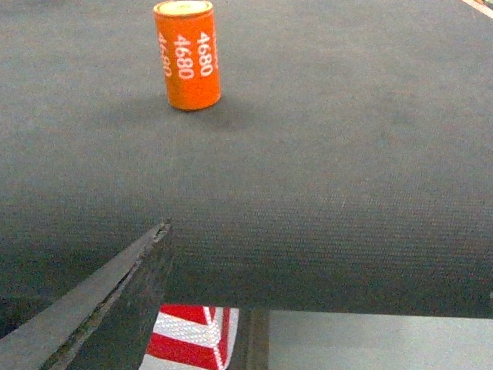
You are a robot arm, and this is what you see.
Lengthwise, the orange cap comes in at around 3.4 in.
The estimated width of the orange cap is 1.7 in.
